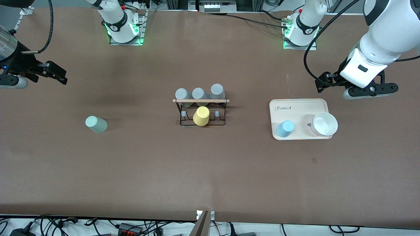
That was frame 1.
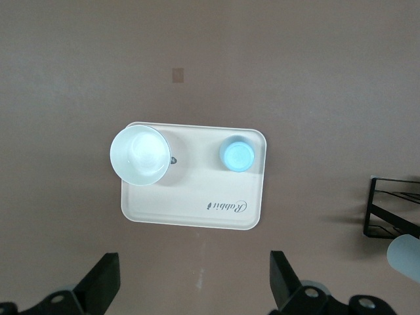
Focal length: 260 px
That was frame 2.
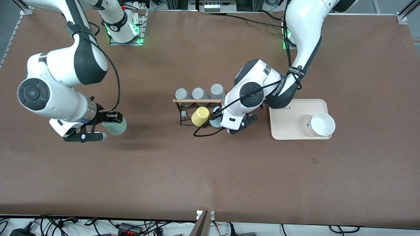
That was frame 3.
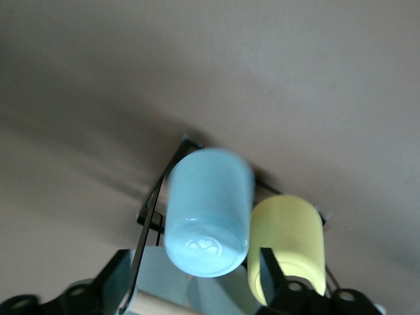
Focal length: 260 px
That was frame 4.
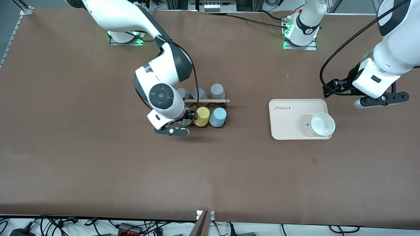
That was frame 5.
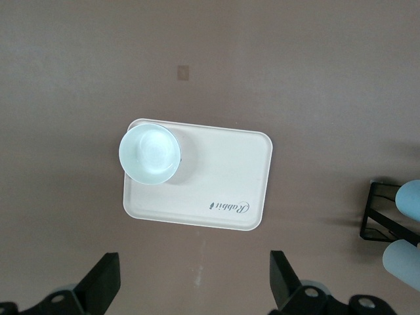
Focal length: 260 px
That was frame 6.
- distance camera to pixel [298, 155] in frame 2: 53.9cm.
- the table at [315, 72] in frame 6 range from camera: 51.2cm.
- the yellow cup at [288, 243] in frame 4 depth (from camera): 21.9cm.
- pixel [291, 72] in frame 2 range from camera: 51.9cm.
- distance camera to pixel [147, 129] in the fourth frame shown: 29.8cm.
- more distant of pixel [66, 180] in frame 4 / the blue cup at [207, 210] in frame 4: Pixel [66, 180] in frame 4.
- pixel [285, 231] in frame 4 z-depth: 23.0cm.
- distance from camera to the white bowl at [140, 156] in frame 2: 52.9cm.
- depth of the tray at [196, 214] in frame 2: 56.2cm.
